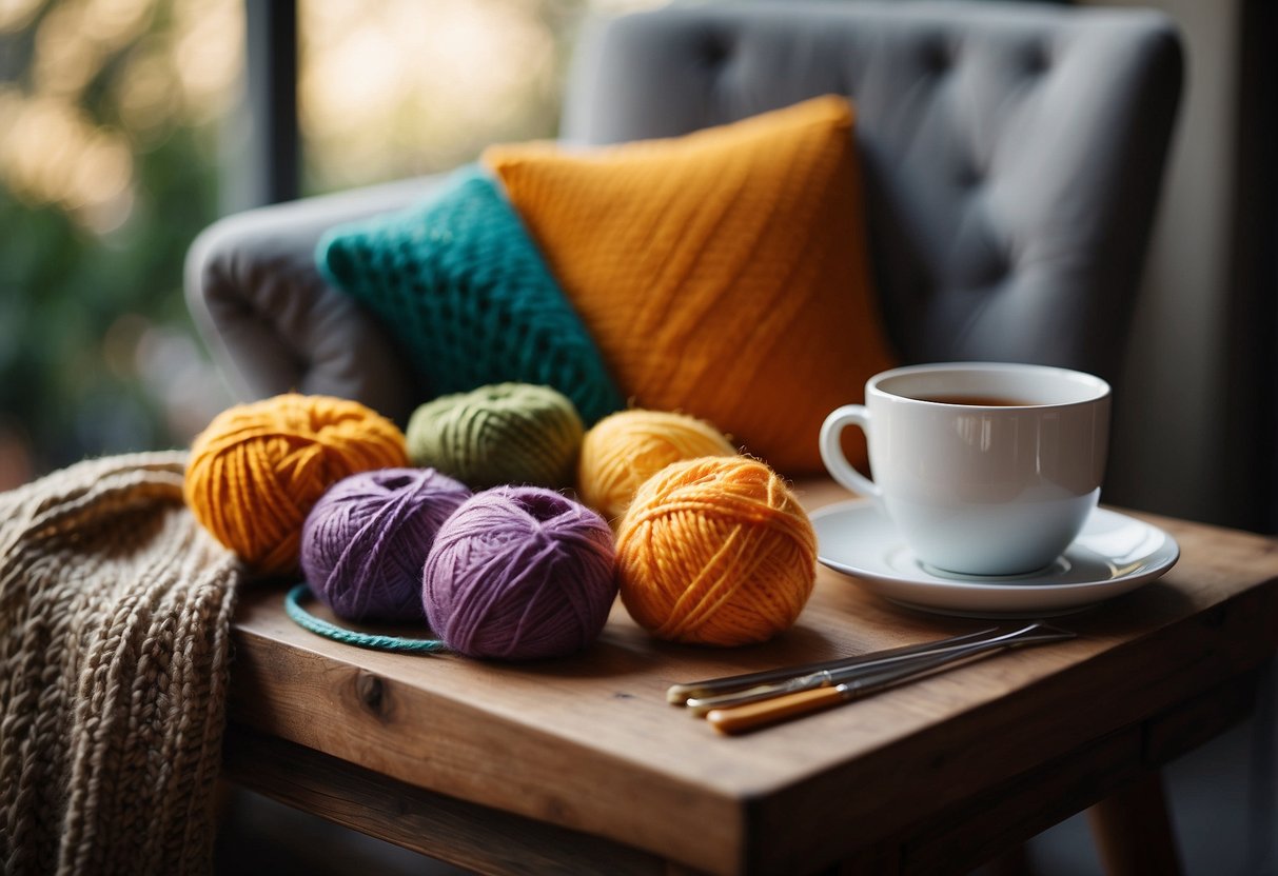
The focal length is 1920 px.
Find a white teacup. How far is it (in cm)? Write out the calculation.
Location: (979, 460)
Opposite edges: (821, 448), (1104, 468)
Size in the image = √((1104 − 821)² + (468 − 448)²) = 284 px
Actual size ≈ 12.0 cm
Distance from the camera = focal length × actual size ÷ size in the image = 1920 × 12.0 ÷ 284 = 81.1 cm
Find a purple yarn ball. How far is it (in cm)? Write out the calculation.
Location: (519, 576)
Opposite edges: (421, 596), (613, 556)
Size in the image = √((613 − 421)² + (596 − 556)²) = 196 px
Actual size ≈ 7.7 cm
Distance from the camera = focal length × actual size ÷ size in the image = 1920 × 7.7 ÷ 196 = 75.4 cm
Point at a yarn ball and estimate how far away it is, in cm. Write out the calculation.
Location: (280, 470)
Opposite edges: (196, 519), (377, 414)
Size in the image = √((377 − 196)² + (519 − 414)²) = 209 px
Actual size ≈ 9.3 cm
Distance from the camera = focal length × actual size ÷ size in the image = 1920 × 9.3 ÷ 209 = 85.4 cm
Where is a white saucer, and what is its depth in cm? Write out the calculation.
Location: (1016, 595)
Opposite edges: (817, 557), (1170, 568)
Size in the image = √((1170 − 817)² + (568 − 557)²) = 353 px
Actual size ≈ 15.3 cm
Distance from the camera = focal length × actual size ÷ size in the image = 1920 × 15.3 ÷ 353 = 83.2 cm
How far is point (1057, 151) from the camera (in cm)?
109.1
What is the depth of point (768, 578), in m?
0.759
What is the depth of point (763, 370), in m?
1.041
